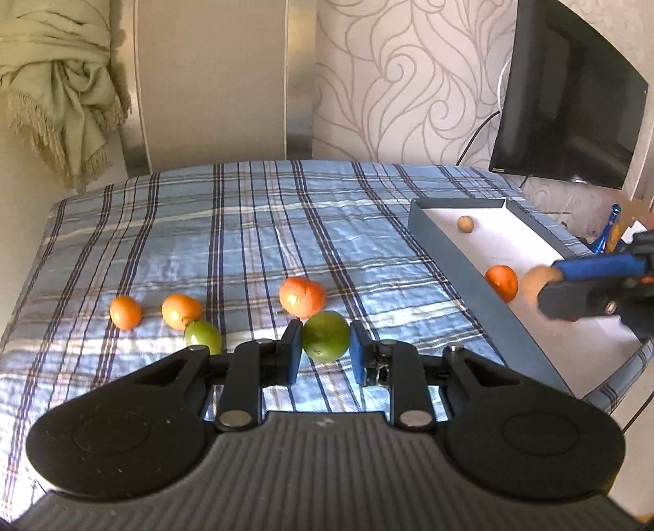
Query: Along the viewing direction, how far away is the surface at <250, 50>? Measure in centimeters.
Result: 45.1
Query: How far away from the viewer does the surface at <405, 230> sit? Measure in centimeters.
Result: 39.2
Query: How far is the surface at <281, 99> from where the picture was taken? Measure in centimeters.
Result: 52.0
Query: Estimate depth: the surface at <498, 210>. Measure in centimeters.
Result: 41.0
